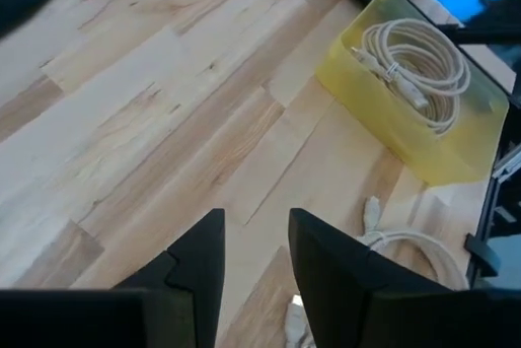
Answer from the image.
In the pointing direction, the distance still to close between the jaws and the yellow tray at column 448, row 159 is 0.298 m.
Seen from the wrist camera, the yellow tray at column 448, row 159 is offset from the fingertips by 0.268 m to the right.
